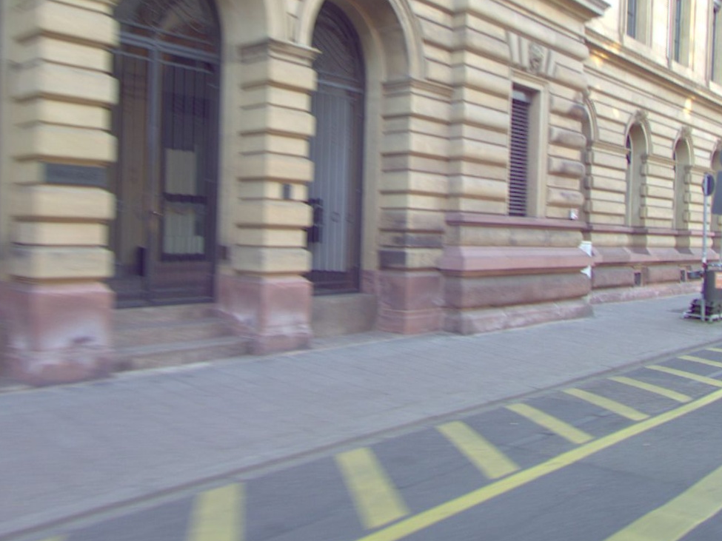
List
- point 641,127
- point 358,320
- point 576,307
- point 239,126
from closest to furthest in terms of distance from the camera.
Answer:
point 239,126 < point 358,320 < point 576,307 < point 641,127

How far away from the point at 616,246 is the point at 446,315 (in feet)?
26.5

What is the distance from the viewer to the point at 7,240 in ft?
21.8

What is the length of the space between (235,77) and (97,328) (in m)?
3.53

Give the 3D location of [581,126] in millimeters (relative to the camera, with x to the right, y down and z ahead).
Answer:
(4121, -2630, 14268)

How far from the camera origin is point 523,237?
41.4 ft

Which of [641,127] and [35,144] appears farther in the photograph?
[641,127]

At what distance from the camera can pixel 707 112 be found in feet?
75.0

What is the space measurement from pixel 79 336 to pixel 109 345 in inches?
13.8

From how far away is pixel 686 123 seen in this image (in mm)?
21408

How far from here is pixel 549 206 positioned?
1343 cm

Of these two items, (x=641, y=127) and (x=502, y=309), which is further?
(x=641, y=127)

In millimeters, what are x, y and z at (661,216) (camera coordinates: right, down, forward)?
(7879, -1393, 20304)

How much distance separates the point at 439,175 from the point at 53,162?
20.2ft

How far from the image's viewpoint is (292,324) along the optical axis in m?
8.85

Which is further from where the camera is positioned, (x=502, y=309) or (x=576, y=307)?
(x=576, y=307)

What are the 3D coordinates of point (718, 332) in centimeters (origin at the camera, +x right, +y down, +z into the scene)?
(616, 102, 1354)

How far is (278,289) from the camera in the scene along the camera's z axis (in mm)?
8621

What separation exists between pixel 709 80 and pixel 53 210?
22.1 meters

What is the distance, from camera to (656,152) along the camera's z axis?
19.8 m

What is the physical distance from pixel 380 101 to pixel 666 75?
12007 millimetres

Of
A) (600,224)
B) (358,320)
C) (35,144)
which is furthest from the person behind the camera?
(600,224)

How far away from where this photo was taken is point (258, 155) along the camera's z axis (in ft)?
28.0
